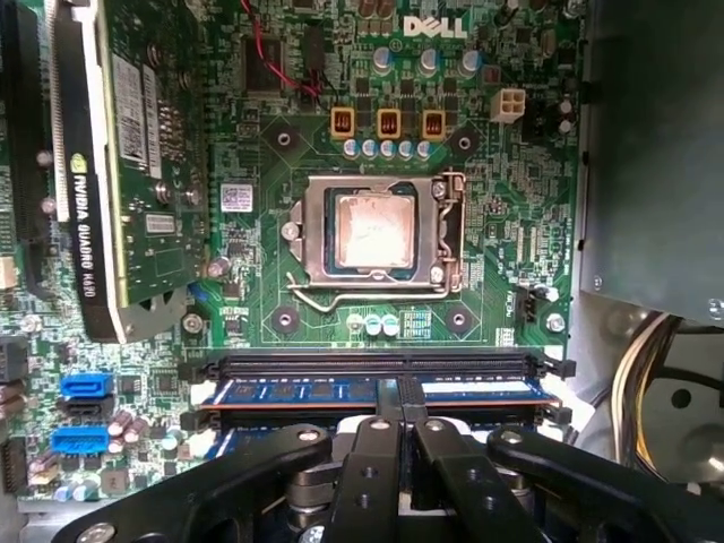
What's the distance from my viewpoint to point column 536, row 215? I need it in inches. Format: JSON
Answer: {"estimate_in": 7.6}
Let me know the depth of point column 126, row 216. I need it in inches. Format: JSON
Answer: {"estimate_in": 4.6}
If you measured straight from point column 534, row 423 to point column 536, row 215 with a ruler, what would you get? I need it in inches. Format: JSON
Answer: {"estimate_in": 3.5}
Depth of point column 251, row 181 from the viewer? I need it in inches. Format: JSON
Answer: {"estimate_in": 7.3}
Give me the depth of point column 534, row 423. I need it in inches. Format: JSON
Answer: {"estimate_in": 7.3}
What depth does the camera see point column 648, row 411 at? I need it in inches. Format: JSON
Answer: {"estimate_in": 8.5}
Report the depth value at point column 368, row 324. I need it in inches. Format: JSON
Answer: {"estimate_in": 7.5}
